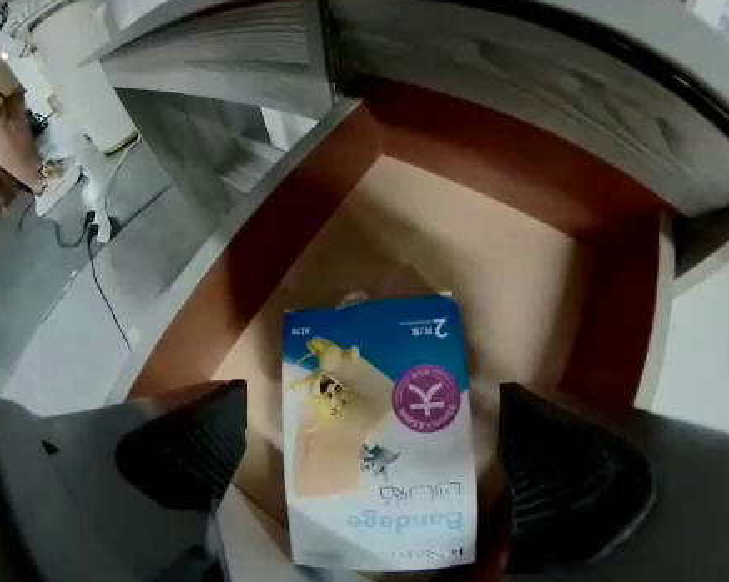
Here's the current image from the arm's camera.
Find the depth of the point at (160, 260). Round it. Don't use digits. sixty-nine centimetres
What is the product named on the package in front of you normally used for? It is normally used to cover and protect small cuts or wounds.
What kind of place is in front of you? You are facing an open drawer in a piece of grey wood-look furniture.
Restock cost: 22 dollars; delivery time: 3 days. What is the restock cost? 22 dollars
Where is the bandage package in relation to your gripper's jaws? The bandage package is between the two black-tipped jaws.
what is distance between the point at (302, 250) and the open desk drawer located at (492, 235)
Round it. Don't use digits. twelve centimetres
